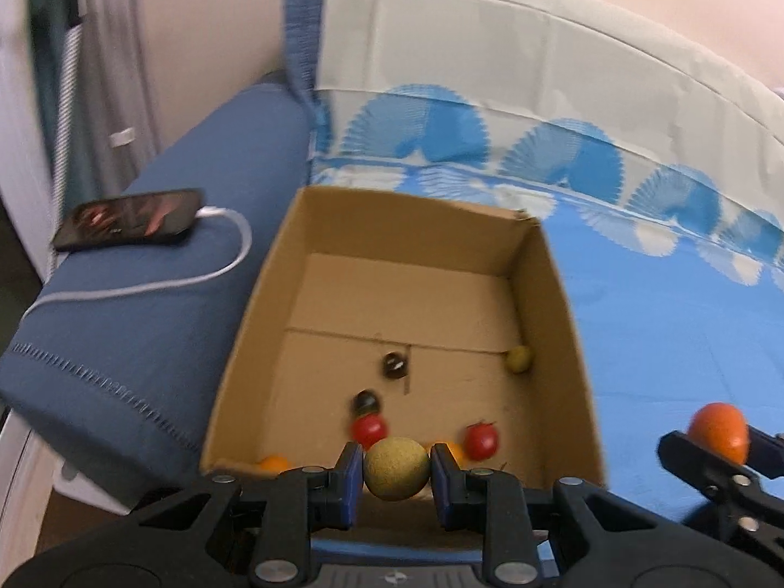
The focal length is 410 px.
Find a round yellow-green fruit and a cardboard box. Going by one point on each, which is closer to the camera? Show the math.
Round yellow-green fruit: pixel (396, 463), depth ≈ 12.9 cm
Cardboard box: pixel (365, 275), depth ≈ 49.5 cm
Depths: 12.9 < 49.5
Answer: round yellow-green fruit
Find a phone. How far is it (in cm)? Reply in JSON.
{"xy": [161, 216], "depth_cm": 31.5}
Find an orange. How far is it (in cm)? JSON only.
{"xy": [718, 427], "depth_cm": 13.6}
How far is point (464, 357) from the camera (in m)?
0.438
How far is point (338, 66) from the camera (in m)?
0.580
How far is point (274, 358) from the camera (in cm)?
39.4
